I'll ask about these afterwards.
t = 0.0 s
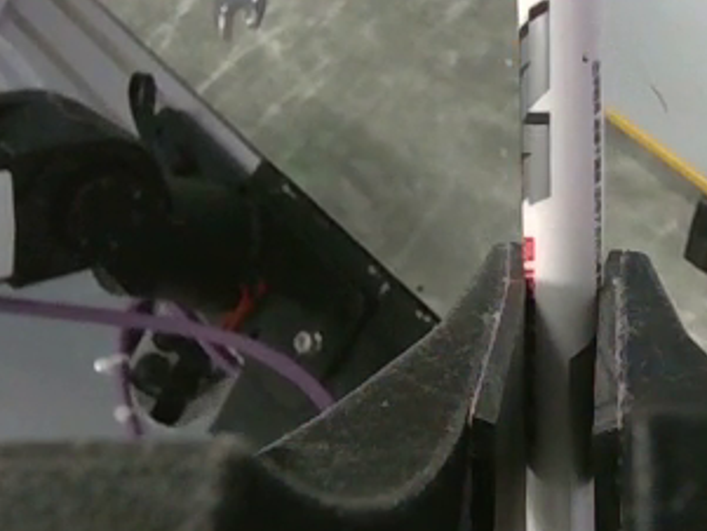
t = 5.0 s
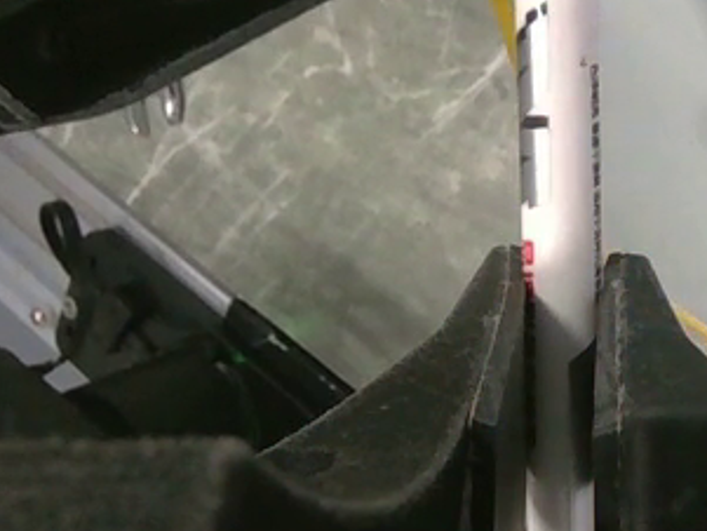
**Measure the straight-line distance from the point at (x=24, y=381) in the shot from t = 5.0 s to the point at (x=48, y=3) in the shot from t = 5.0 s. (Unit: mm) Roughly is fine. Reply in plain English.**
254 millimeters or so.

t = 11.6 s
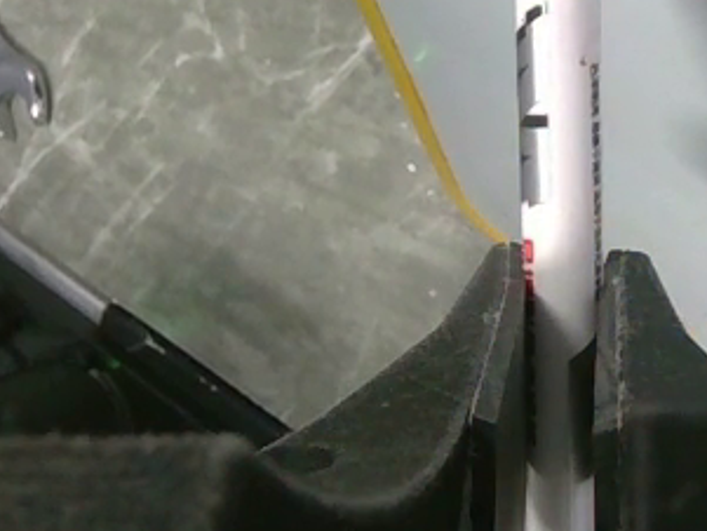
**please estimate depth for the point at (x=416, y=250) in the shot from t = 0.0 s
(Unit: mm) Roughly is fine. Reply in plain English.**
It's 506 millimeters away.

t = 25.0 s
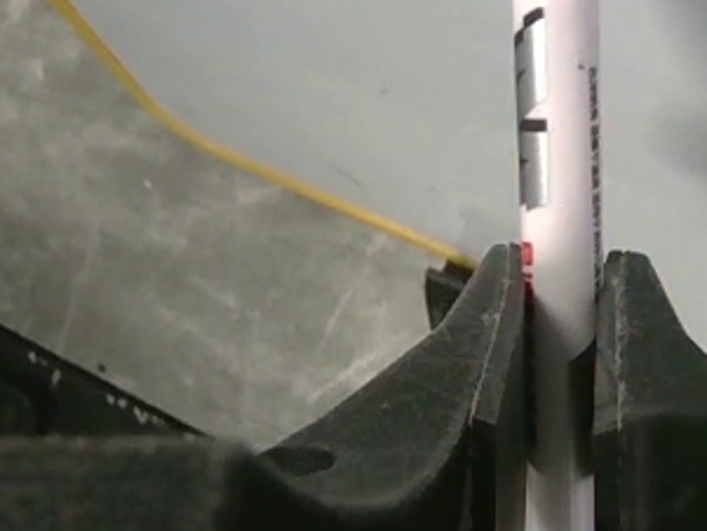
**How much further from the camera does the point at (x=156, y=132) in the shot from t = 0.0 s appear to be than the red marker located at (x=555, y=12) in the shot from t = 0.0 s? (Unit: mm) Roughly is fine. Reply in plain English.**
506 millimeters more distance.

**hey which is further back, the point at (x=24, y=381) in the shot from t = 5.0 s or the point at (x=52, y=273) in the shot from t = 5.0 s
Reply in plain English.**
It's the point at (x=52, y=273) in the shot from t = 5.0 s.

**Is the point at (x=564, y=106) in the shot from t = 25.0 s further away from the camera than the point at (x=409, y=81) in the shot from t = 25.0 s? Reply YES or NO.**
NO

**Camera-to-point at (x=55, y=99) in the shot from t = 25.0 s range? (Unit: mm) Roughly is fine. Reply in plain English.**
411 millimeters or so.

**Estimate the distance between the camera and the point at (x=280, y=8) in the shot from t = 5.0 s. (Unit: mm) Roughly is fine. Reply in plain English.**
Depth: 157 millimeters.

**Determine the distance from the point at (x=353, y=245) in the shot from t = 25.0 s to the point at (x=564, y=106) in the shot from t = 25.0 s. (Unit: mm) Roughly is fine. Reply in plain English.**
I get 248 millimeters.

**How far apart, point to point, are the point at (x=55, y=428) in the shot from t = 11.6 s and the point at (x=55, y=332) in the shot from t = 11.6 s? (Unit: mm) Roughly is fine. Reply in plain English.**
Roughly 59 millimeters in a straight line.

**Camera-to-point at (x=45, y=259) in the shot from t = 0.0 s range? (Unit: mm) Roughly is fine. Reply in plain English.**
About 470 millimeters from the camera.

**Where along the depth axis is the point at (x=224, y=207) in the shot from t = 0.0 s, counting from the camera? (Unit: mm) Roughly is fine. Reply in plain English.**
Looks like 538 millimeters.

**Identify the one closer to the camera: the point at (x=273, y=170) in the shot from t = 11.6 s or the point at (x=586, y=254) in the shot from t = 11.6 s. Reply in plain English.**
Going with the point at (x=586, y=254) in the shot from t = 11.6 s.

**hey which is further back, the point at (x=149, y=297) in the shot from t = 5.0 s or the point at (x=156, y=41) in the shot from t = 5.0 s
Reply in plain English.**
The farther one is the point at (x=149, y=297) in the shot from t = 5.0 s.

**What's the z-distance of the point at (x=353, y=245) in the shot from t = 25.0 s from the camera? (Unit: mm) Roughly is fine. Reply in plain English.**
About 362 millimeters.

